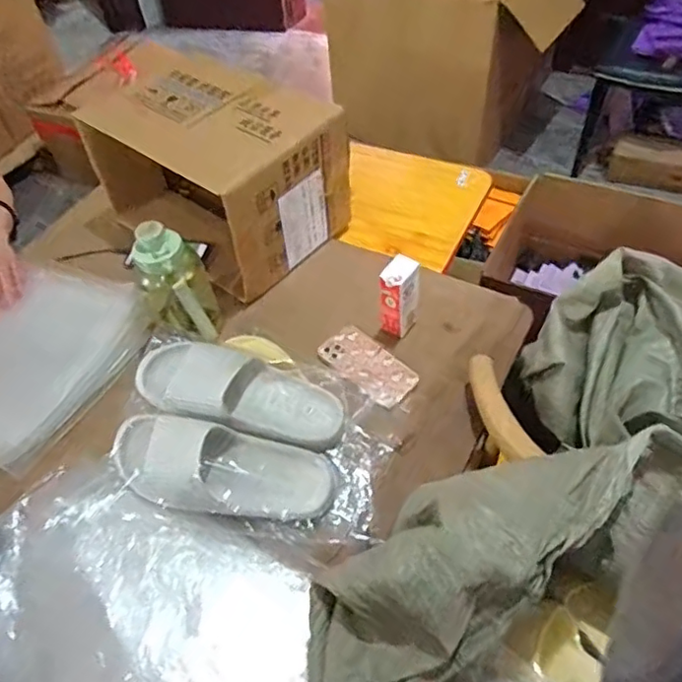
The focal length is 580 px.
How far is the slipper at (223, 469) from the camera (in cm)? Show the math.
Edges: (112, 450), (334, 493)
Actual size across the line of sight ≈ 29.2 cm
Apparent size = √((334 − 112)² + (493 − 450)²) = 226 px
Depth = focal length × actual size ÷ apparent size = 580 × 29.2 ÷ 226 = 74.9 cm
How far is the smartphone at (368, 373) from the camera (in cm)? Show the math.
Edges: (331, 336), (406, 397)
Actual size across the line of sight ≈ 15.1 cm
Apparent size = √((406 − 331)² + (397 − 336)²) = 97 px
Depth = focal length × actual size ÷ apparent size = 580 × 15.1 ÷ 97 = 90.3 cm
